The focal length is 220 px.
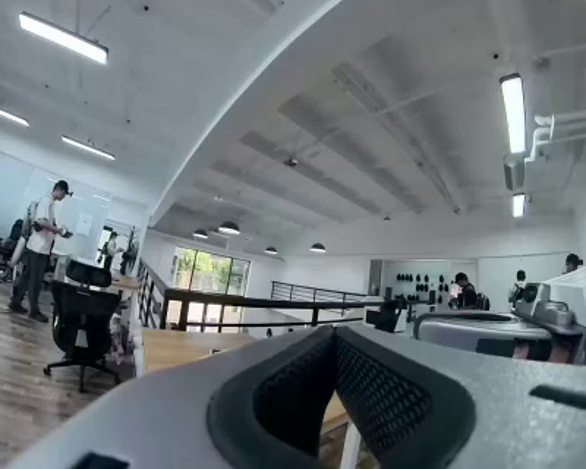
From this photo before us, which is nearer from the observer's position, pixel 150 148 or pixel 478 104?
pixel 478 104

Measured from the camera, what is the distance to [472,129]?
7.268 ft

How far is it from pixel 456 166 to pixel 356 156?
1836 millimetres

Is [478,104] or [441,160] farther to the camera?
[441,160]

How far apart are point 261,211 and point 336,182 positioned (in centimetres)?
293.1

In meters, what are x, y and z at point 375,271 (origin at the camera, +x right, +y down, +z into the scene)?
(2.492, 1.170, 6.393)

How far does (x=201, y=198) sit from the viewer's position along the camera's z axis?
6.957 metres

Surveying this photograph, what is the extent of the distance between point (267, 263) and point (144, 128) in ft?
18.310

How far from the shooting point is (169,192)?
3.150 meters

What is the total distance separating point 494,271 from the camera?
12.490 ft

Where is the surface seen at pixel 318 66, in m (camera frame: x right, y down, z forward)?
(0.094, -0.754, 0.836)

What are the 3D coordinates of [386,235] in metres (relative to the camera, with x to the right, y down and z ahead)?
(2.765, 0.044, 6.224)

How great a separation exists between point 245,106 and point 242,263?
7046mm

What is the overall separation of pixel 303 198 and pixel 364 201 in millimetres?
1762

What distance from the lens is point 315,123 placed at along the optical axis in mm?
3194

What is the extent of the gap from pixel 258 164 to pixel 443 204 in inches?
190.64

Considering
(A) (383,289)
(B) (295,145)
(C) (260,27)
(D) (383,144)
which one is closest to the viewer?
(C) (260,27)

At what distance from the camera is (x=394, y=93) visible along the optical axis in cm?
208.4

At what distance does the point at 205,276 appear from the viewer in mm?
7247

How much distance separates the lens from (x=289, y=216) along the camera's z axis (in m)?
7.582

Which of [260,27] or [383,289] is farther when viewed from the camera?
[383,289]

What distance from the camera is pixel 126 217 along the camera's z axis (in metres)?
4.931

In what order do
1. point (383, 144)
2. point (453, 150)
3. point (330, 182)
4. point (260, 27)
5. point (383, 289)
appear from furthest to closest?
point (383, 289) > point (330, 182) > point (383, 144) > point (453, 150) > point (260, 27)
